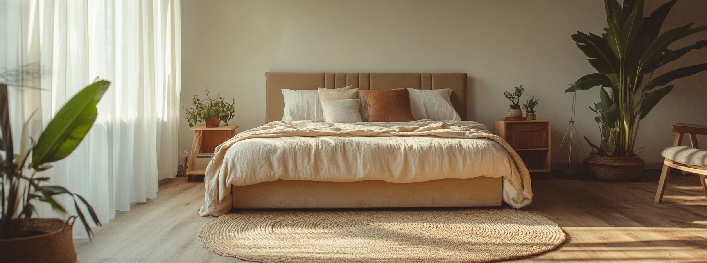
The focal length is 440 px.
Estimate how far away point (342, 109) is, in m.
3.945
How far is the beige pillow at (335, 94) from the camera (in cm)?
420.7
